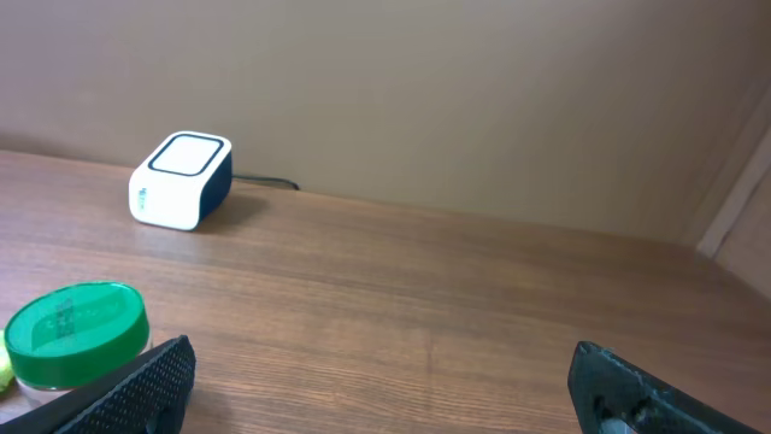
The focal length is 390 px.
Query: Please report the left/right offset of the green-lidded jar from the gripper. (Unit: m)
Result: left: 0.167 metres
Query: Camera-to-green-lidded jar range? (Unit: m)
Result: 0.212 metres
